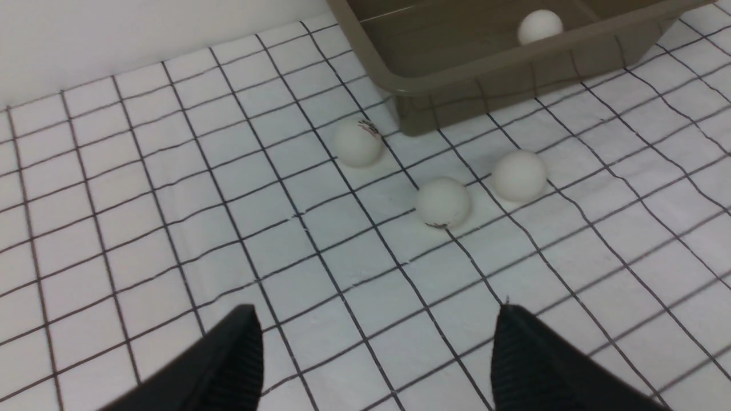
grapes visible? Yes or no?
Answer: No.
At which pixel can you see the box, and how far away, in cm?
Answer: [485, 94], 42.8 centimetres
Locate a table tennis ball with one point.
Answer: [358, 143]
